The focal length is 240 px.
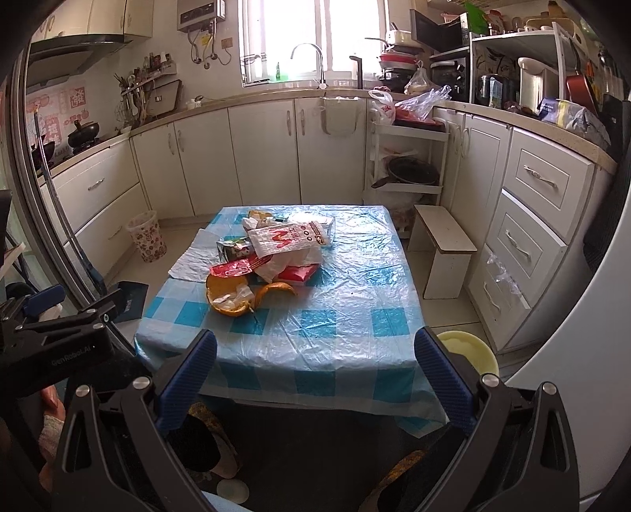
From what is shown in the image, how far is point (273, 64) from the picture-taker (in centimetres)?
132.5

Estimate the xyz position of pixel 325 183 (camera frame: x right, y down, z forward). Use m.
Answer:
(0.056, -0.461, 1.332)

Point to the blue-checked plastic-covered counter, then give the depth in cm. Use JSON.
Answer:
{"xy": [347, 315], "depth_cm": 38.2}

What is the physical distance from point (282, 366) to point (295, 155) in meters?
1.186

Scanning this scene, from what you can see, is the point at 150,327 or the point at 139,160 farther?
the point at 139,160

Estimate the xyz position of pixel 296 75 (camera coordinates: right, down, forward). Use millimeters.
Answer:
(-141, -1386, 1378)

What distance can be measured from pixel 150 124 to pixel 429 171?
1662 millimetres

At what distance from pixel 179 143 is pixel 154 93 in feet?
2.508

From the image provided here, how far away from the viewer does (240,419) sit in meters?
0.590

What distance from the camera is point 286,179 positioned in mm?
1329

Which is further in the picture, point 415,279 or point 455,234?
point 415,279

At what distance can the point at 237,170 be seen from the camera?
51.40 inches

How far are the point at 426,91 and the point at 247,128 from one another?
101.6 cm

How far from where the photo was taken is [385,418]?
1.928 ft

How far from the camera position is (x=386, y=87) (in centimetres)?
106.0

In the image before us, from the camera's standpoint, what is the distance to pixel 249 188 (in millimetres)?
1378

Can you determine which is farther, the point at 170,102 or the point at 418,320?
the point at 170,102

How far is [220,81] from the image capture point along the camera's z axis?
133.9 centimetres
